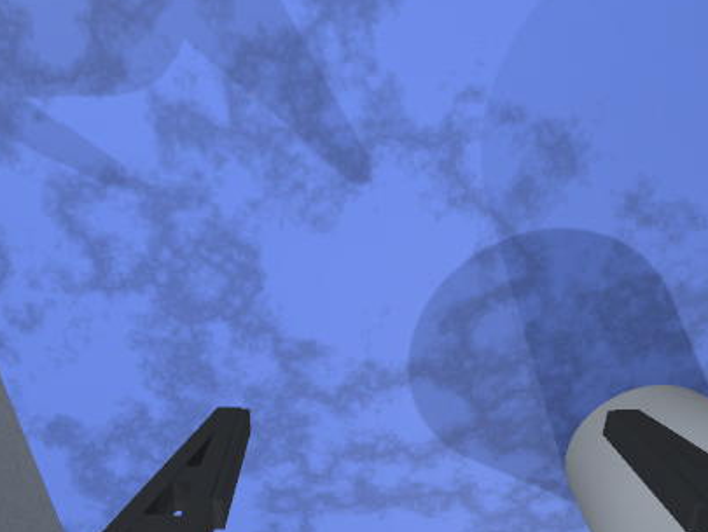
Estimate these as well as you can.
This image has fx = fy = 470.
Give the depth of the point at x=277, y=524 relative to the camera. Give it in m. 0.190
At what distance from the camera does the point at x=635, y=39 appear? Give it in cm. 14.8
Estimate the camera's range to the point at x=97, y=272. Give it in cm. 15.7
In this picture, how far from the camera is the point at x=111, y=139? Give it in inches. 5.7
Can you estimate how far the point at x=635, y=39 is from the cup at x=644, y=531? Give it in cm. 14.5
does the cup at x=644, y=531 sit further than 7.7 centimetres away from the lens yes
